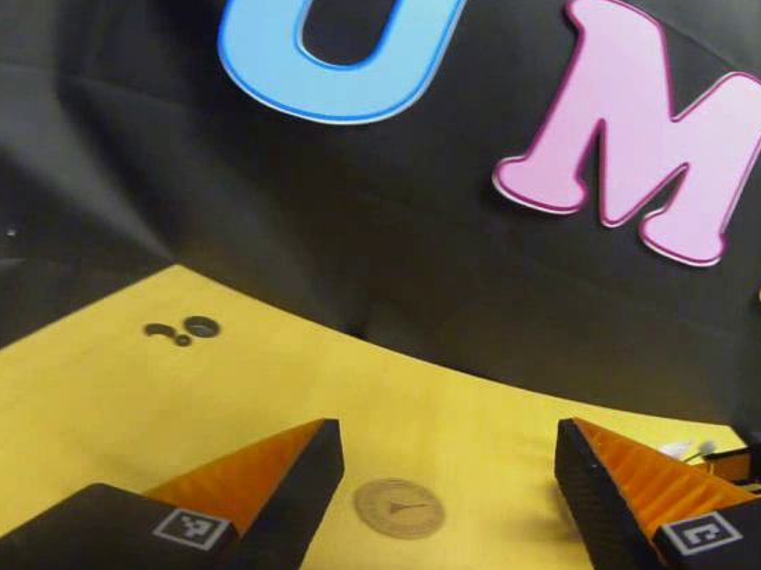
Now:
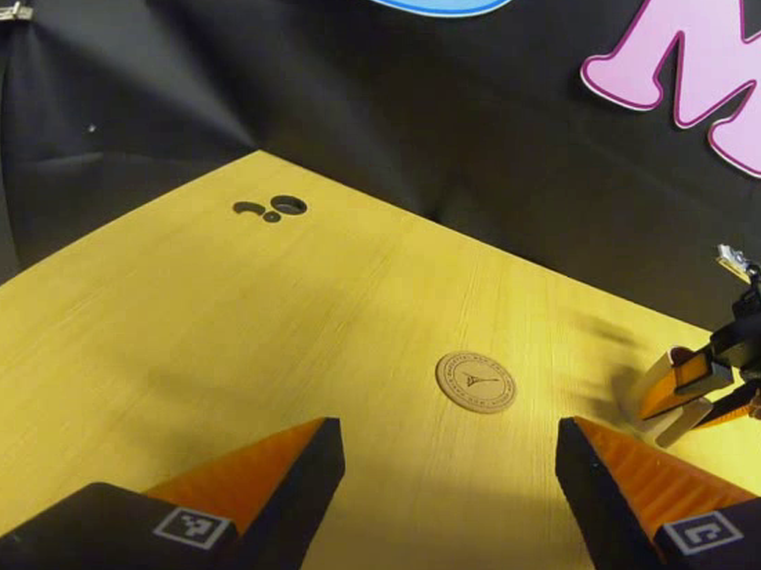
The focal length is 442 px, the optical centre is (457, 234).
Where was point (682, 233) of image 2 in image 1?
[620, 335]
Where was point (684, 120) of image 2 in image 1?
[612, 218]
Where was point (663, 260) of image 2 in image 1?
[604, 362]
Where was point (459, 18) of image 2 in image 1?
[361, 125]
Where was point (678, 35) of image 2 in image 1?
[599, 123]
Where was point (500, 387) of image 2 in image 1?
[426, 512]
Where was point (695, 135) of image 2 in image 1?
[626, 233]
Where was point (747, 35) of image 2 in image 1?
[676, 112]
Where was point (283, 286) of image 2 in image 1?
[189, 418]
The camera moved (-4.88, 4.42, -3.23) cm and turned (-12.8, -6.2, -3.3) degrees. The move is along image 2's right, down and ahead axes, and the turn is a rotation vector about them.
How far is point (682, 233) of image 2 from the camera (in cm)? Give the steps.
Match in image 1: (620, 335)
Lens distortion: too large to triangulate
Estimated depth ≈ 62.5 cm
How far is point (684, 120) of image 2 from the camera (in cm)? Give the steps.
Match in image 1: (612, 218)
Lens distortion: too large to triangulate
Estimated depth ≈ 52.4 cm
